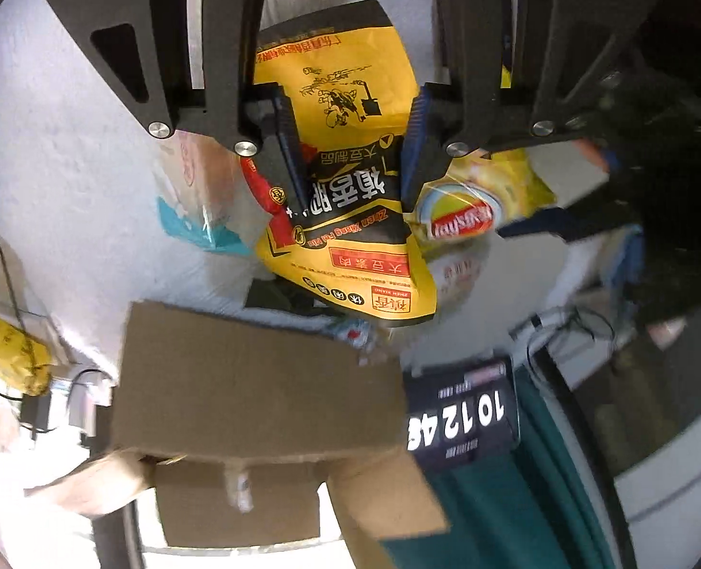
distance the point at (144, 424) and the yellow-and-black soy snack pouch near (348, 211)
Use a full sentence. From the point at (144, 424) to the yellow-and-black soy snack pouch near (348, 211) it is 0.201 m.
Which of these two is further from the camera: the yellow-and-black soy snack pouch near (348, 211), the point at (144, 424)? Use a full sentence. Of the two, the yellow-and-black soy snack pouch near (348, 211) and the point at (144, 424), the farther is the point at (144, 424).
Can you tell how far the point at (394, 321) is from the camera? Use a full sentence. Looking through the camera, the point at (394, 321) is about 0.129 m away.
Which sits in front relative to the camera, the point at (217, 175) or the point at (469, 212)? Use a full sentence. Comparing the point at (217, 175) and the point at (469, 212), the smaller distance from the camera belongs to the point at (217, 175).
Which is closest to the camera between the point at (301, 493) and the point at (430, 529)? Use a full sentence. For the point at (301, 493) versus the point at (430, 529), closer to the camera is the point at (430, 529).
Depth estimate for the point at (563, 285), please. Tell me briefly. The depth of the point at (563, 285) is 0.385 m.
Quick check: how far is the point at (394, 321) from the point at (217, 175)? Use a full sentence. The 3D distance between the point at (394, 321) and the point at (217, 175) comes to 0.097 m.
